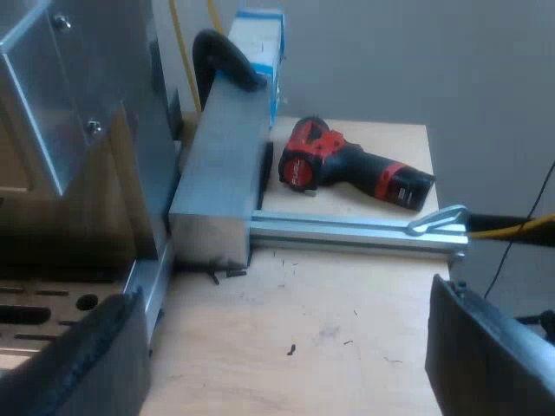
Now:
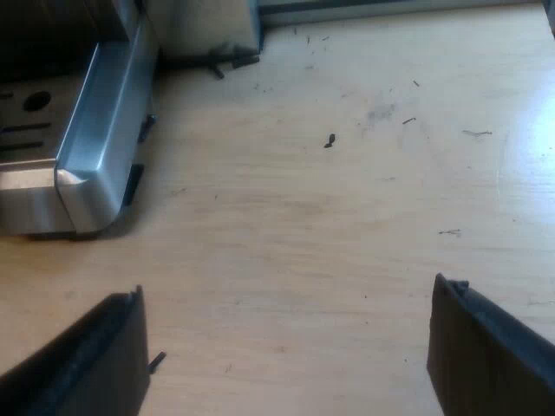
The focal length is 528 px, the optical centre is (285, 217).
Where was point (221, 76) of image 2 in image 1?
[217, 283]
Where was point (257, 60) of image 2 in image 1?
[244, 273]
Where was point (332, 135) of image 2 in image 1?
[293, 345]
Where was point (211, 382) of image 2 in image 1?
out of view
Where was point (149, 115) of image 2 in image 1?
[160, 309]
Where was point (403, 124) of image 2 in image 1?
[344, 344]
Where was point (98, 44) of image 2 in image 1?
[136, 260]
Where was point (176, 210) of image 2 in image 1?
[173, 392]
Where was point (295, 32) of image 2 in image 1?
[274, 254]
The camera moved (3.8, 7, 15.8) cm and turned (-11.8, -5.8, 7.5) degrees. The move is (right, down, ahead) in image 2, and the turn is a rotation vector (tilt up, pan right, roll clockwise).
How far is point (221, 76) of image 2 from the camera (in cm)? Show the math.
Match in image 1: (217, 283)
Lens distortion: small
Without the rotation = (217, 283) rotated by (11.8, 5.8, -7.5) degrees = (273, 179)
Shift in y = 179 - 76 = 103 px
Pixels from centre = 179 - 217 = -38 px
Depth = (focal length × move down - pixels from centre × move ahead) / shift = (528 × 7 - (-38) × 15.8) / 103 = (3696 - (-600.4)) / 103 = 4296.4 / 103 = 41.7 cm
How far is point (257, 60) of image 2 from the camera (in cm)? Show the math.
Match in image 1: (244, 273)
Lens distortion: small
Without the rotation = (244, 273) rotated by (11.8, 5.8, -7.5) degrees = (298, 165)
Shift in y = 165 - 60 = 105 px
Pixels from centre = 165 - 217 = -52 px
Depth = (focal length × move down - pixels from centre × move ahead) / shift = (528 × 7 - (-52) × 15.8) / 105 = (3696 - (-821.6)) / 105 = 4517.6 / 105 = 43.0 cm
